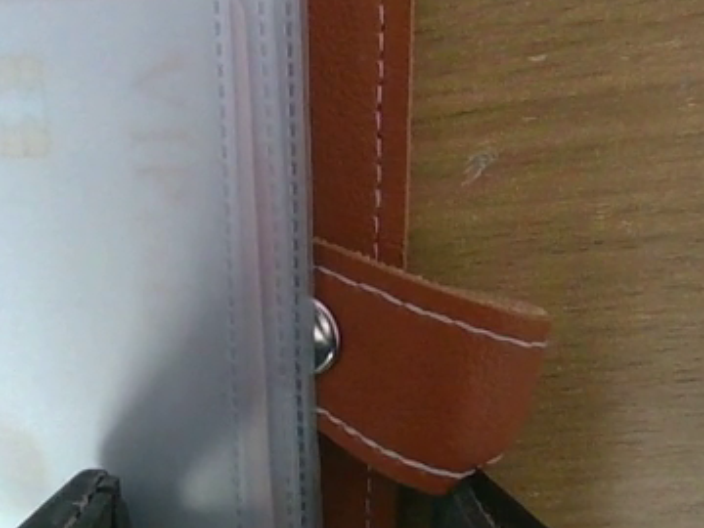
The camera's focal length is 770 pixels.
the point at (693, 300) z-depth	3.6 inches
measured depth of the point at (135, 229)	3.3 inches
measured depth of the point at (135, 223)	3.2 inches
